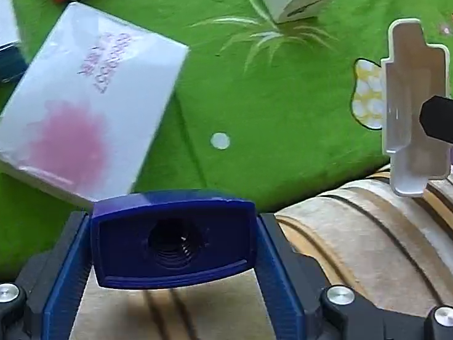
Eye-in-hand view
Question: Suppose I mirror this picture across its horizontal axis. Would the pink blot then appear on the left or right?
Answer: left

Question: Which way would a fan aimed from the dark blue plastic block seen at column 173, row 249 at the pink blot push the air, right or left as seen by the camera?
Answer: left

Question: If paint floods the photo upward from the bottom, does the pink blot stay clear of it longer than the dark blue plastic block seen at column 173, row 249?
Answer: yes

